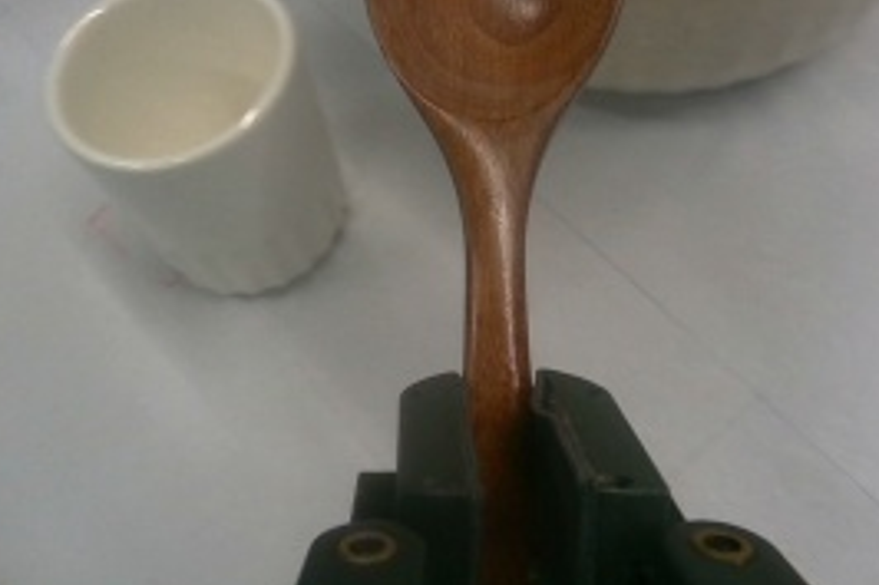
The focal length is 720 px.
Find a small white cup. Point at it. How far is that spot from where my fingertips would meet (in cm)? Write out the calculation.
Where the fingertips would meet: at (491, 447), depth ≈ 11.2 cm
Small white cup: at (186, 114), depth ≈ 21.5 cm
Forward = object depth - fingertip depth = 21.5 - 11.2 = 10.3 cm
Right of the fingertips ≈ -8.3 cm
Down from the fingertips ≈ -9.3 cm
Straight-line distance = sqrt(forward^2 + right^2 + down^2) = sqrt(10.3^2 + (-8.3)^2 + (-9.3)^2) = 16.2 cm
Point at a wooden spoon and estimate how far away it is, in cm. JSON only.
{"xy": [490, 54], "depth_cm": 10.1}
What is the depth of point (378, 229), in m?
0.230
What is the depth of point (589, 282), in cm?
21.5
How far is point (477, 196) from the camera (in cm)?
10.3
